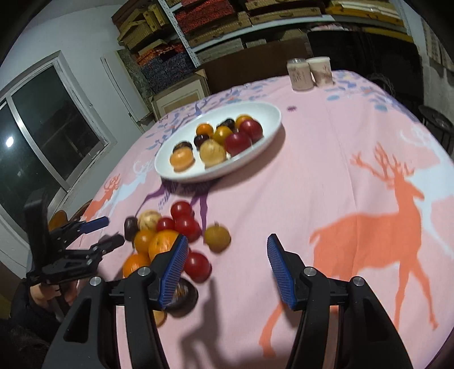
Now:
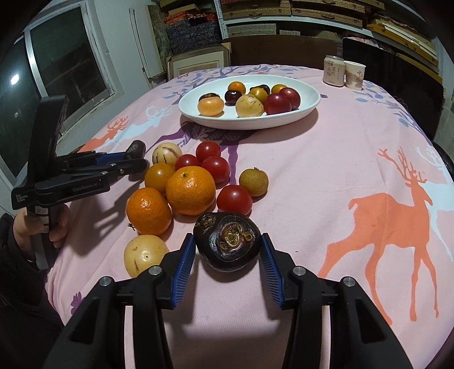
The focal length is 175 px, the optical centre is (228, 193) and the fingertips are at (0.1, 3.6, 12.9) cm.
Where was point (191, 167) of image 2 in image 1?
[165, 231]
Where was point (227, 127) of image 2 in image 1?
[195, 180]
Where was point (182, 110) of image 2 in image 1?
[157, 170]
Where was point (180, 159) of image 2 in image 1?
[159, 222]
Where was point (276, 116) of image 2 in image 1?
[236, 157]
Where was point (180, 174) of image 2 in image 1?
[155, 241]
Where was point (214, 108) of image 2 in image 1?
[184, 160]
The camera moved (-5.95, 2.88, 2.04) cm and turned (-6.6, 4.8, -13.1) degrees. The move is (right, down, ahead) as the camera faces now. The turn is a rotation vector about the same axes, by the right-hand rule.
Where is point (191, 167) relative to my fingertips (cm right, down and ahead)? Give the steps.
Same point in image 1: (165, 231)
Lens distortion: too large to triangulate
Estimated depth ~ 15.6 cm
Right of the camera = (x - centre x) * depth / focal length = (191 - 228) * 15.6 / 175 = -3.3 cm
Down from the camera = (y - centre y) * depth / focal length = (167 - 193) * 15.6 / 175 = -2.3 cm
Offset = (right, down, depth) - fingertips = (-3.3, -2.3, 15.6) - (0.1, 3.6, 12.9) = (-3.4, -5.9, 2.7) cm
Would closing now pinch that exact spot? no
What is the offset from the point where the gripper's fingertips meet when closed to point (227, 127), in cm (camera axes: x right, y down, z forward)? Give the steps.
Same point in image 1: (195, 180)
Lens distortion: small
With the camera's turn undone = (195, 180) rotated by (6.6, -4.8, 13.1) degrees = (185, 150)
Parallax in x = 185 - 227 = -42 px
Pixels from centre = 185 - 228 = -43 px
Depth = (focal length * move right - pixels from centre * move ahead) / parallax = (175 * (-5.95) - (-43) * 2.04) / (-42) = (-1041.25 - (-87.72)) / (-42) = -953.53 / (-42) = 22.7 cm
Right of the camera ~ -0.1 cm
Down from the camera ~ -9.1 cm
Offset = (right, down, depth) - fingertips = (-0.1, -9.1, 22.7) - (0.1, 3.6, 12.9) = (-0.2, -12.7, 9.8) cm
Would closing now pinch that exact spot? no
